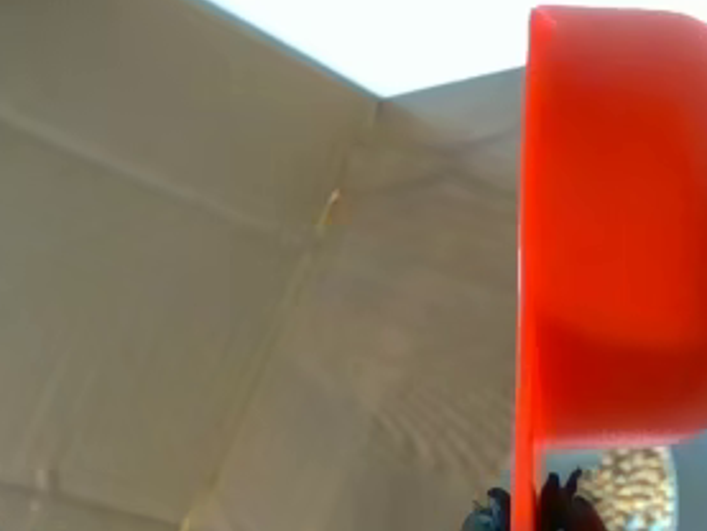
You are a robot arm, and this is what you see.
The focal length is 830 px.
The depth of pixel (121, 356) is 105 centimeters.
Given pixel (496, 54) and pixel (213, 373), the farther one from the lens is pixel (213, 373).
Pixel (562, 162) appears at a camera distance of 9 centimeters.
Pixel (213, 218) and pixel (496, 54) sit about 43 centimeters from each other.
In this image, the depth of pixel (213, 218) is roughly 105 centimeters.
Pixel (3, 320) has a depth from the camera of 100 centimeters.
